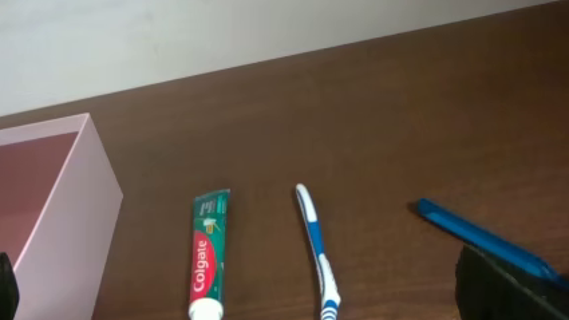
Sweeping your eyes across this photo in one direction, from which side, right or left, should you start so that the blue-white toothbrush at column 330, row 296 is seen before the toothpaste tube at column 210, row 204?
=> right
From the viewpoint of someone standing in front of the camera but facing toward the lens, on which side, right or left, does the toothpaste tube at column 210, row 204 sit relative to the blue-white toothbrush at column 330, row 296?
=> right
